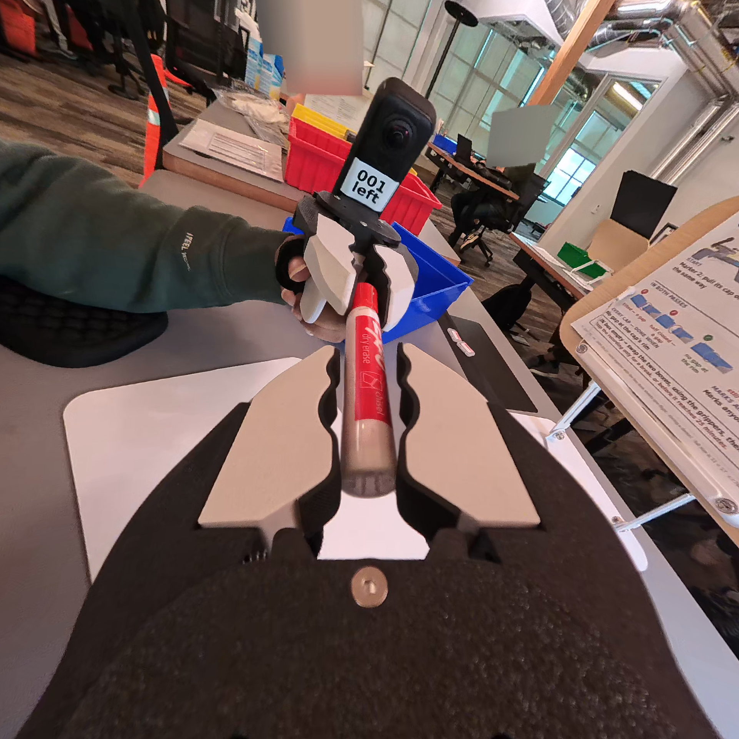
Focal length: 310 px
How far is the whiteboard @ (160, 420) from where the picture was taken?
around 27.6 cm
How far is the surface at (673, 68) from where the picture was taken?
around 354.1 cm
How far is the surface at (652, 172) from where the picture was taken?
around 409.0 cm
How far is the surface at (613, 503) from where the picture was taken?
around 45.6 cm
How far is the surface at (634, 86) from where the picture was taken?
around 425.8 cm
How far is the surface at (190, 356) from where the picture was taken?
around 33.6 cm
